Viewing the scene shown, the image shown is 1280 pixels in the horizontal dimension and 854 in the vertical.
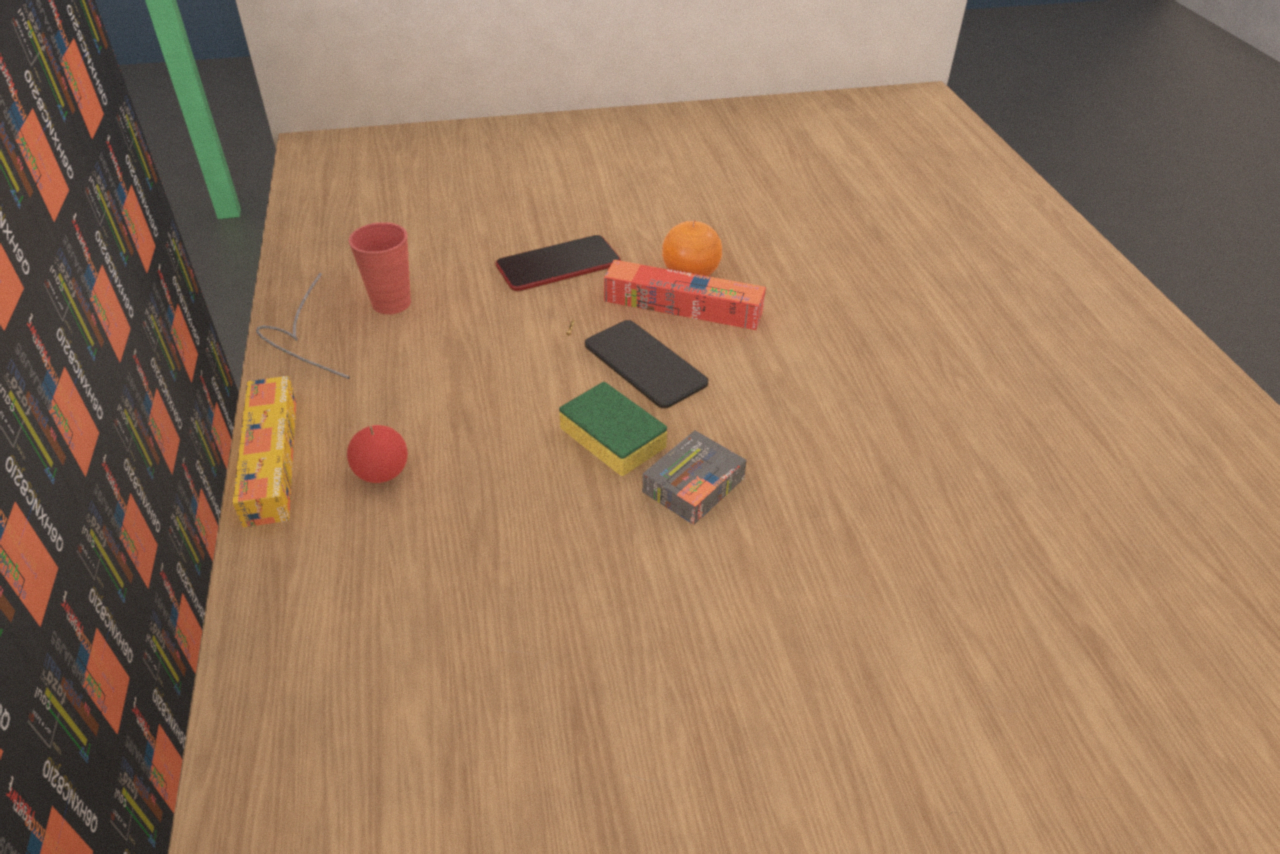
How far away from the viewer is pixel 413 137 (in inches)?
60.80

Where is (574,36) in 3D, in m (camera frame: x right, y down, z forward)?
(-0.106, -0.633, 1.541)

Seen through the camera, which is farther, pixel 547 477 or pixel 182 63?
pixel 182 63

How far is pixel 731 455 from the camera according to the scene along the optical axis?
0.98 metres

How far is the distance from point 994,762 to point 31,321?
3.528ft

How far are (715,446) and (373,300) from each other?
1.601ft

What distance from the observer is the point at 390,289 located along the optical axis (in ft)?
3.82

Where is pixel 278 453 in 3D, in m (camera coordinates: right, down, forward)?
(-0.365, 0.027, 0.960)

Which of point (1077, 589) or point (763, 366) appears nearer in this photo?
point (1077, 589)

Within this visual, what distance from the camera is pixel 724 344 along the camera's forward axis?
3.798ft

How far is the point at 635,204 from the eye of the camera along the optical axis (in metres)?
1.40

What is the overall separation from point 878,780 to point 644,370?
0.53m

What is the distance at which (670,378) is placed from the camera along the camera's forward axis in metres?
1.10

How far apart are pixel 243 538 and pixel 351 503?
106 mm

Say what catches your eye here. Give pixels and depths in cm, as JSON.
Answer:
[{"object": "box", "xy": [693, 476], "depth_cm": 95.4}]

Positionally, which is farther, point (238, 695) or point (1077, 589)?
point (1077, 589)

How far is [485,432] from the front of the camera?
103.9cm

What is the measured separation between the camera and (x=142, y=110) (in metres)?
3.46
